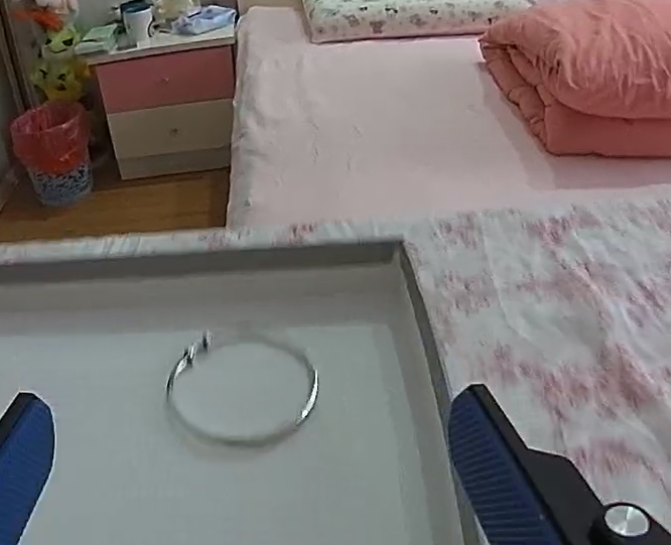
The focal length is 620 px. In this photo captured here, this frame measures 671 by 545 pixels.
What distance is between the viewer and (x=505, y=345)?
0.988ft

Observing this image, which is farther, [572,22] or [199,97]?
[199,97]

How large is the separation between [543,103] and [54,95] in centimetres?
159.7

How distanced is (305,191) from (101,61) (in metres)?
1.10

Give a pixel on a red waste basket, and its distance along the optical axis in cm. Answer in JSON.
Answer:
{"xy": [51, 154], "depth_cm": 178.8}

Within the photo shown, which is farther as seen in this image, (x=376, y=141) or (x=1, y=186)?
(x=1, y=186)

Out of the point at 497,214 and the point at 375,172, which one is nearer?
the point at 497,214

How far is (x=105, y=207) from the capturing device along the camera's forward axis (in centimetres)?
188.5

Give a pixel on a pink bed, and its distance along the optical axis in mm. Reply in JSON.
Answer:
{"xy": [405, 124], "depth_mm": 1223}

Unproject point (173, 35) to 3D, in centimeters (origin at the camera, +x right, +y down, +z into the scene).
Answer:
(-49.4, -74.0, 179.6)

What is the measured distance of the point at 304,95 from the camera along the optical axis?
4.499 feet

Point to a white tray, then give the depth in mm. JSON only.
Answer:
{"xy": [430, 325], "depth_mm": 264}

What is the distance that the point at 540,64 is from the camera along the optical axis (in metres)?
1.15

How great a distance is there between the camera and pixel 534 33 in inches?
44.46

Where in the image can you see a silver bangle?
(243,398)

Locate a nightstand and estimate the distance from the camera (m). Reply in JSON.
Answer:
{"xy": [168, 104], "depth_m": 1.865}

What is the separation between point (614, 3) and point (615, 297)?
1.07 m

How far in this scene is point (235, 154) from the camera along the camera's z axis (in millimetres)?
1223

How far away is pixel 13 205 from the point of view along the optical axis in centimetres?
192.7

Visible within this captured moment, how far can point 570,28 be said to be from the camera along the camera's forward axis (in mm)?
1057

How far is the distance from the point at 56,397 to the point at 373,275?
0.17 m

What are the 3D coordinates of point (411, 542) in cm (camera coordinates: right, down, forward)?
(3.0, 10.0, 21.6)
